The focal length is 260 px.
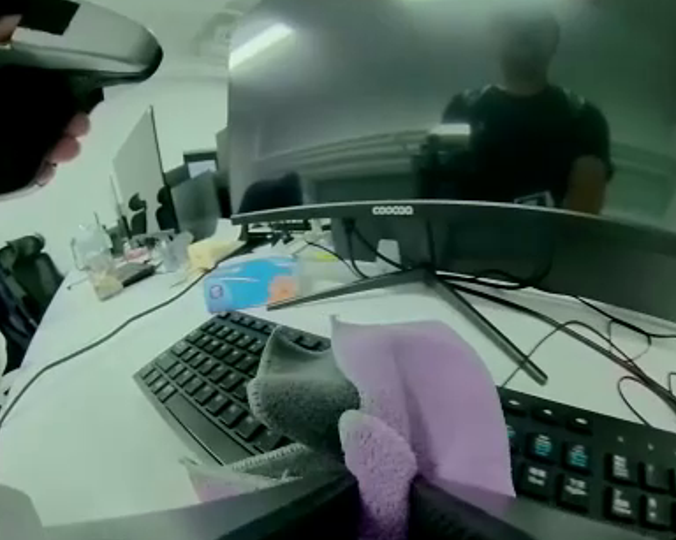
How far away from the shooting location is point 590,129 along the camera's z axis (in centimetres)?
15.5

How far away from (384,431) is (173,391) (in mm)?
195

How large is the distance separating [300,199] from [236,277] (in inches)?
5.66

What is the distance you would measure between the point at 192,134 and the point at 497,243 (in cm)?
500.9

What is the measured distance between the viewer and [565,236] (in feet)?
0.87

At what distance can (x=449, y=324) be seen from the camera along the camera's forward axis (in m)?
0.27

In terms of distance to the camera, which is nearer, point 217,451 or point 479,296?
point 217,451

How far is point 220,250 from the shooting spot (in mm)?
705

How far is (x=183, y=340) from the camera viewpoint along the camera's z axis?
0.28 metres

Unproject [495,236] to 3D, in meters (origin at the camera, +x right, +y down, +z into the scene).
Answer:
(0.207, -0.054, 0.330)

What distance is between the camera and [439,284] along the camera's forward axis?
0.32 meters

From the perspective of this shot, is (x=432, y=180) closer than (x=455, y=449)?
No

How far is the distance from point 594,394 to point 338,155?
1.133ft

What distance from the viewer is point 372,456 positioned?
8.0cm

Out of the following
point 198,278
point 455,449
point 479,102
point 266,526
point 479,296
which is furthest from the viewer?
point 198,278

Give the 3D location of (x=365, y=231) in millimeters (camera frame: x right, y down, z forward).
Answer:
(46, -68, 472)

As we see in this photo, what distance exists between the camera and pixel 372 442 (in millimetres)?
82
